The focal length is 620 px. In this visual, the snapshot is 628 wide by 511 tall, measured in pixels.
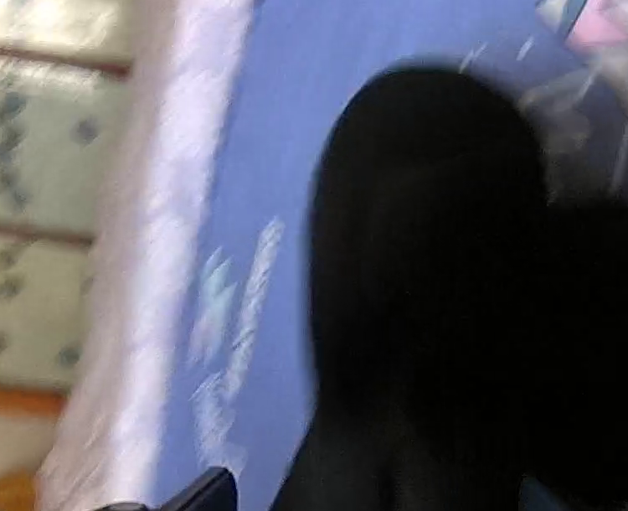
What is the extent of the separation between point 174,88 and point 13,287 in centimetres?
158.0

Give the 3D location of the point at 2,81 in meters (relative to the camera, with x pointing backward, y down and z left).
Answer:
(-1.861, -0.603, 1.043)

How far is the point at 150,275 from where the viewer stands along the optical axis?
88.5 cm

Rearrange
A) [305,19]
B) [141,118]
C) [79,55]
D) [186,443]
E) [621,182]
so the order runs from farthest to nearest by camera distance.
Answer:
[79,55], [141,118], [186,443], [305,19], [621,182]

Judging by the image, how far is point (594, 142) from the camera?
233 mm

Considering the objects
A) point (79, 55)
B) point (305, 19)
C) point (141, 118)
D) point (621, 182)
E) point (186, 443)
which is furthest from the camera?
point (79, 55)

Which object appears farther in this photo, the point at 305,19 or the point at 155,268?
the point at 155,268

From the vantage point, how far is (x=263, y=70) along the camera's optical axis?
0.735 m

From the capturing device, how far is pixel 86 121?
199.5cm

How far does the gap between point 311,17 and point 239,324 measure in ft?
1.078

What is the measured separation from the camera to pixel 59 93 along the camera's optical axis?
1934 millimetres

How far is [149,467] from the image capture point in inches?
38.33

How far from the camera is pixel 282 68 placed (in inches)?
26.22

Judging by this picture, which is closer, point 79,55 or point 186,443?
point 186,443

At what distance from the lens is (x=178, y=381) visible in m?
0.901

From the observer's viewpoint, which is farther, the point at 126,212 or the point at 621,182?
the point at 126,212

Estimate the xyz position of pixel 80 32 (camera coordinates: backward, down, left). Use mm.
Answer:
(-1881, -749, 774)

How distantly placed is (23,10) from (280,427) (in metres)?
1.858

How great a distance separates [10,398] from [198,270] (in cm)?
171.5

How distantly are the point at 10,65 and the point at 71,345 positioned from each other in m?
1.045

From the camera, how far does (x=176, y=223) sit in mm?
835

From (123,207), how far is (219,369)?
66.6 cm

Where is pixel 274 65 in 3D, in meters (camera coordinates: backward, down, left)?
(-0.692, -0.217, 0.048)
